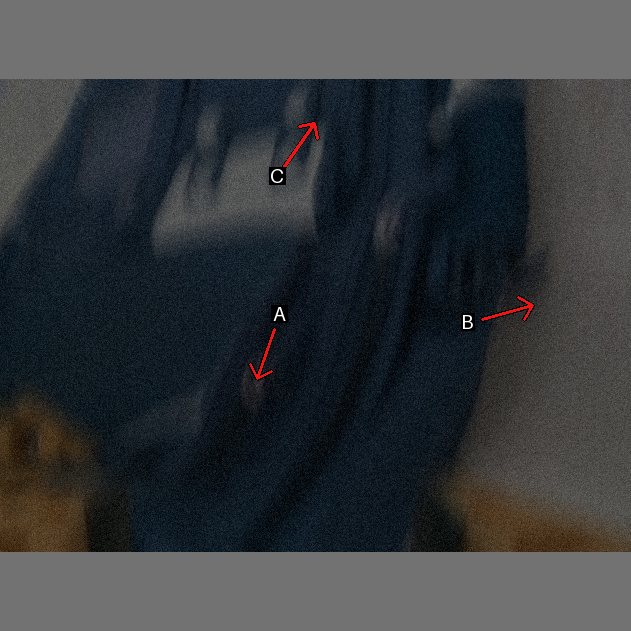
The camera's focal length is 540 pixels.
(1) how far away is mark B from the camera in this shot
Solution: About 25.7 centimetres
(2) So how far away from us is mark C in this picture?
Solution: About 28.5 centimetres
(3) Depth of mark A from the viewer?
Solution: About 19.3 centimetres
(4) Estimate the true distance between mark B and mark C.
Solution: About 14.2 centimetres
